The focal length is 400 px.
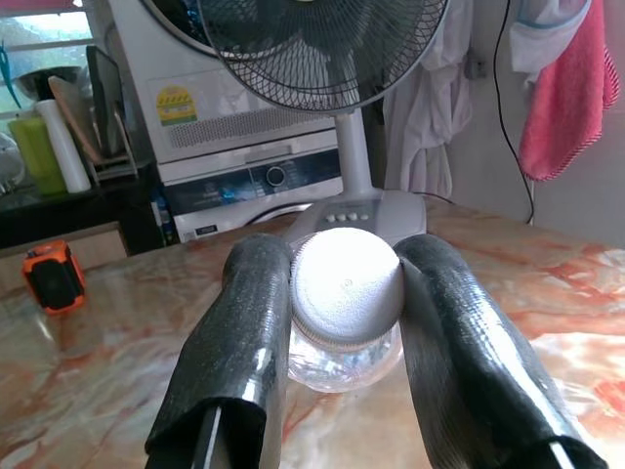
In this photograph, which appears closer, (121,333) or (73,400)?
(73,400)

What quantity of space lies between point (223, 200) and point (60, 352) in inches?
22.61

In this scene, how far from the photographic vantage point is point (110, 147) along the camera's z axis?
103.0cm

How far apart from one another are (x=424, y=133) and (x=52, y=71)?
1094 mm

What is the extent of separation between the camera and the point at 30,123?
95.9cm

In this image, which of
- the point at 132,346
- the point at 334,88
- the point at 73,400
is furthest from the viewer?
the point at 334,88

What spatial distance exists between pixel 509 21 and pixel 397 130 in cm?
33.9

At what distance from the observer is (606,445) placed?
0.258m

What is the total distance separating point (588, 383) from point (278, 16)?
0.569m

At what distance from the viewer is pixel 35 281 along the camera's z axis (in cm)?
56.2

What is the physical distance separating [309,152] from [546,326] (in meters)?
0.777

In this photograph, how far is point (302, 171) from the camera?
104.5 cm

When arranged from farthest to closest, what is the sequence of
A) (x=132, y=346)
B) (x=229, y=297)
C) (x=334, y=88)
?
(x=334, y=88), (x=132, y=346), (x=229, y=297)

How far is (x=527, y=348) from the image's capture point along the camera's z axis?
6.2cm

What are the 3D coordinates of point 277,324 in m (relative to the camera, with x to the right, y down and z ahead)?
(-0.007, 0.016, 0.069)

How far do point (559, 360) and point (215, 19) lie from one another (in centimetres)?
57.7

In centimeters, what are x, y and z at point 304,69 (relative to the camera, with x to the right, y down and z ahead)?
(-2.0, -25.0, 58.6)

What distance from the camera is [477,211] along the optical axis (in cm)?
70.8

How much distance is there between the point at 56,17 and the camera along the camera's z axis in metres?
1.260

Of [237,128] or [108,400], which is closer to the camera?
[108,400]

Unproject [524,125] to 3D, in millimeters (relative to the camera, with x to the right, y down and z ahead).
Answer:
(371, -199, 698)

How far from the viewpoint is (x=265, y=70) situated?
0.569 meters
